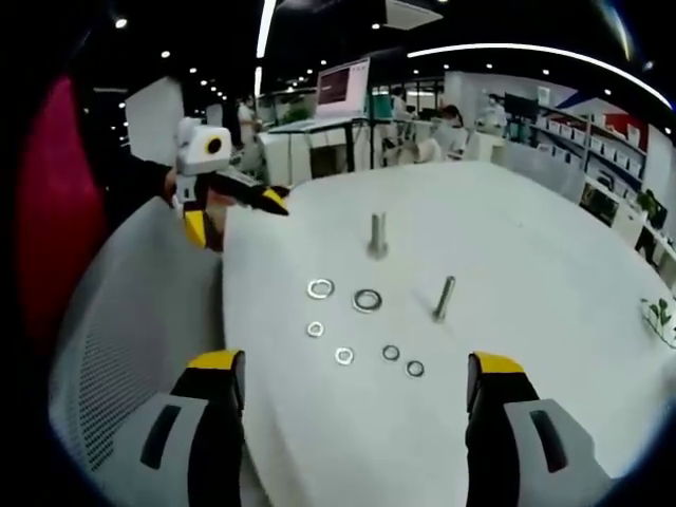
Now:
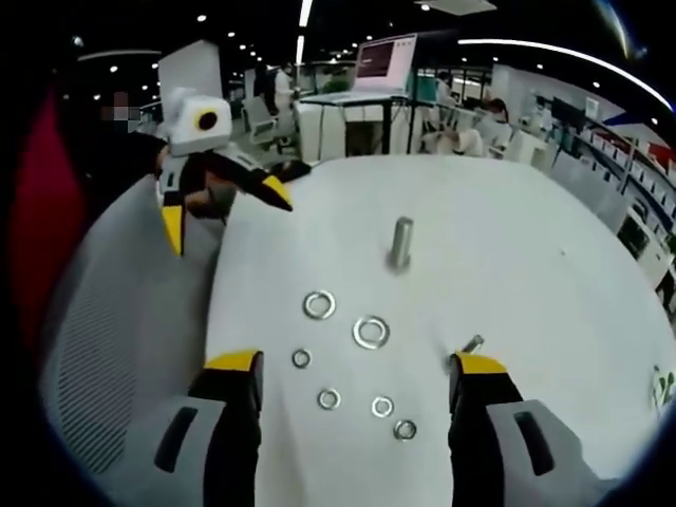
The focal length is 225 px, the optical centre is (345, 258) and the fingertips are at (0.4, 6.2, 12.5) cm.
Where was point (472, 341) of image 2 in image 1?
[446, 283]
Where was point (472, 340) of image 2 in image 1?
[446, 282]
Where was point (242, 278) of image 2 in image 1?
[249, 278]
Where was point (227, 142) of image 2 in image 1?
[227, 165]
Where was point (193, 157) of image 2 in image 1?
[200, 177]
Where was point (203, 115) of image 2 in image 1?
[211, 141]
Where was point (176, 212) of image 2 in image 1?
[199, 215]
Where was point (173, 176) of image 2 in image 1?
[188, 191]
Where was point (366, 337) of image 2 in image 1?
[363, 305]
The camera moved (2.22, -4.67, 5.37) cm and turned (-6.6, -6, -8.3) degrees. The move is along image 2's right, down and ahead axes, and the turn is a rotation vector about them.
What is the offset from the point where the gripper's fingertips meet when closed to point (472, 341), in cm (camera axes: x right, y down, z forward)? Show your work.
Match in image 1: (446, 283)
Lens distortion: too large to triangulate
Estimated depth ~ 13.9 cm
Right of the camera ~ 9.4 cm
Down from the camera ~ 6.2 cm
From the fingertips = (right, down, depth) - fingertips = (9.4, 6.2, 13.9) - (0.4, 6.2, 12.5) = (9.0, 0.0, 1.4) cm
Between the fingers? no
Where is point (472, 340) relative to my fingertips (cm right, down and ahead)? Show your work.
Match in image 1: (446, 282)
Lens distortion: too large to triangulate
Estimated depth ~ 14.0 cm
Right of the camera ~ 9.4 cm
Down from the camera ~ 6.1 cm
From the fingertips = (right, down, depth) - fingertips = (9.4, 6.1, 14.0) - (0.4, 6.2, 12.5) = (9.0, -0.1, 1.5) cm
Between the fingers? no
